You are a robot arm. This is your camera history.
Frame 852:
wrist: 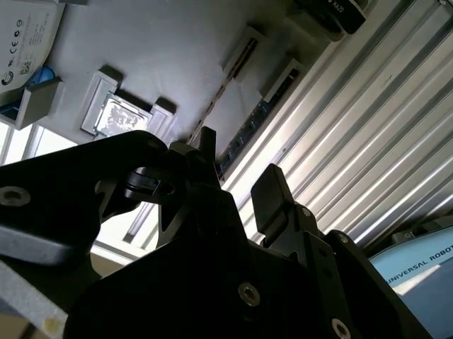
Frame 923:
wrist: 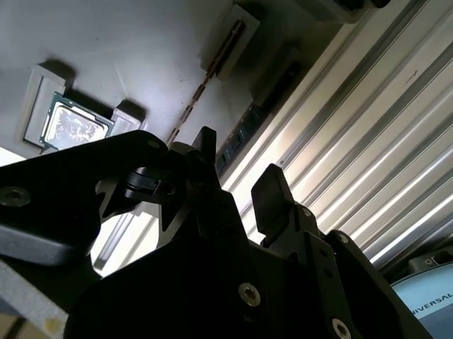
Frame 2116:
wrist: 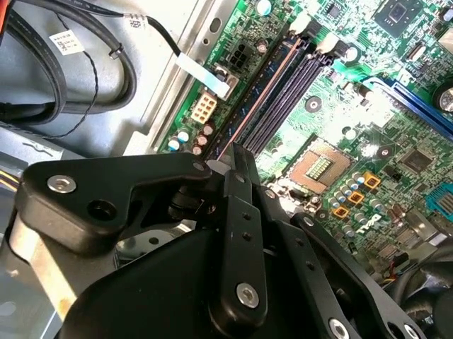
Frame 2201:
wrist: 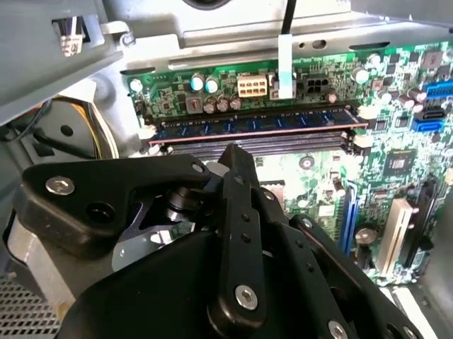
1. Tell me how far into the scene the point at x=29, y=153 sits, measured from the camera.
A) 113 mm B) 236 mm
B
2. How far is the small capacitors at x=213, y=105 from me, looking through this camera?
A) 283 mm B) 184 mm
B
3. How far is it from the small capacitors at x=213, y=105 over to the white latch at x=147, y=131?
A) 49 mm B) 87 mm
A
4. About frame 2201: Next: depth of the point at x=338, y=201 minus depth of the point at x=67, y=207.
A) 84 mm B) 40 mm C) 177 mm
C
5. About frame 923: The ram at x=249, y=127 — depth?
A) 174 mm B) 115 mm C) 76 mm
A
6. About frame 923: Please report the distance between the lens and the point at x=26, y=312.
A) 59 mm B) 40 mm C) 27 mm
A
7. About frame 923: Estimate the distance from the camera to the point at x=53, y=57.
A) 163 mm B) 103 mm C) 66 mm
A
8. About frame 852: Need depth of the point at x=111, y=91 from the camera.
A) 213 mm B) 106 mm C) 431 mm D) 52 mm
A
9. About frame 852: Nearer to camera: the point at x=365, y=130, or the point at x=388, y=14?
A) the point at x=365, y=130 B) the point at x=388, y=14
B
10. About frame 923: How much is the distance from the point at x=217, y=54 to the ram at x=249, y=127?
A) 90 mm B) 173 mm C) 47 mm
C
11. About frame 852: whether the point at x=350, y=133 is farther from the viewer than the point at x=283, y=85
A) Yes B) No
A
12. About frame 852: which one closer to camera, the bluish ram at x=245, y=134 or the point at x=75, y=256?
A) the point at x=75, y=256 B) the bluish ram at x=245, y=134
A
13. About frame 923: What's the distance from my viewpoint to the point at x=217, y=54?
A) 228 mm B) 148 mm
B
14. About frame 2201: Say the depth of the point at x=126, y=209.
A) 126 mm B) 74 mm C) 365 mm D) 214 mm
B
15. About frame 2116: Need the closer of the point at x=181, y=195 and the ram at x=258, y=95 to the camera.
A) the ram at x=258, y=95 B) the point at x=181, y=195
B
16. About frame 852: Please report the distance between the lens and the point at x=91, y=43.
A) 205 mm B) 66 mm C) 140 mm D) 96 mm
A
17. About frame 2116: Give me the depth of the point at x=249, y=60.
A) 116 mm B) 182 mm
B
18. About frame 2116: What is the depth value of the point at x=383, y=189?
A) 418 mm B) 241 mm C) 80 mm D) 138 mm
B
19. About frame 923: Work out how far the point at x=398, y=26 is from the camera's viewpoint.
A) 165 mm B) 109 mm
A
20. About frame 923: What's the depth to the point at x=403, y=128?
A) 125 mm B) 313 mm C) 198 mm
C
